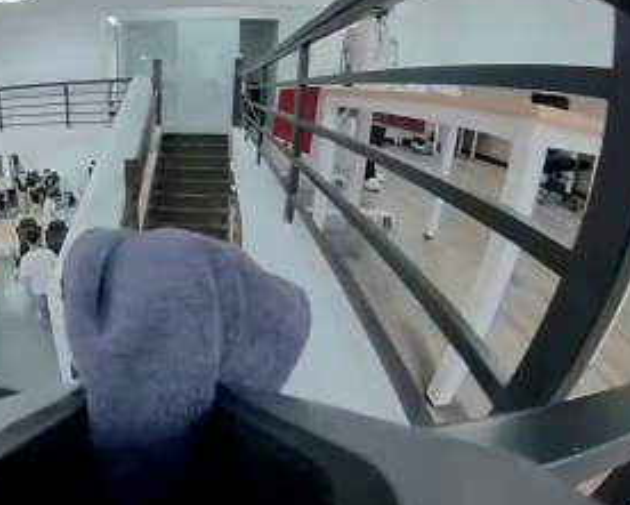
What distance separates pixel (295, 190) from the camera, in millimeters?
1666 mm
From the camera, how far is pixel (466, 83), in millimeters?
530 mm
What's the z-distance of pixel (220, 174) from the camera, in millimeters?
5014 mm
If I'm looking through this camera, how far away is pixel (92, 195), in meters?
2.594 m
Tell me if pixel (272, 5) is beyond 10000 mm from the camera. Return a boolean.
False
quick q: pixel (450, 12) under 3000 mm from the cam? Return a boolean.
False
